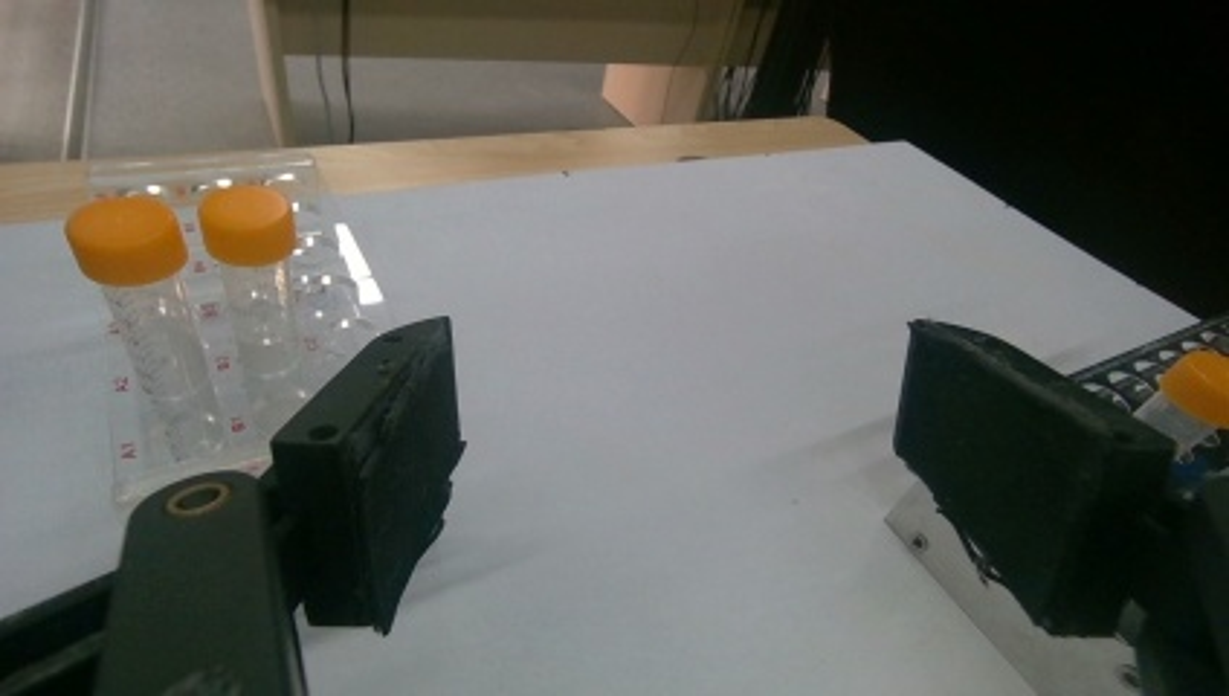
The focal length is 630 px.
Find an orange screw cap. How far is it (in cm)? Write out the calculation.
Pixel: (1195, 378)
Opposite edges: (1194, 352), (1194, 416)
Span in the image = 416 - 352 = 64 px
Actual span ≈ 1.8 cm
Distance = focal length · actual span / span in the image = 630 · 1.8 / 64 = 17.7 cm
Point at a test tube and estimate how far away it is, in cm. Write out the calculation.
Pixel: (120, 230)
Opposite edges: (108, 201), (224, 441)
Span in the image = √((224 - 108)² + (441 - 201)²) = 267 px
Actual span ≈ 6.3 cm
Distance = focal length · actual span / span in the image = 630 · 6.3 / 267 = 14.9 cm
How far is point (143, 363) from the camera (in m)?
0.161
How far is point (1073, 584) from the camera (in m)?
0.070
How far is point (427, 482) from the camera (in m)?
0.081
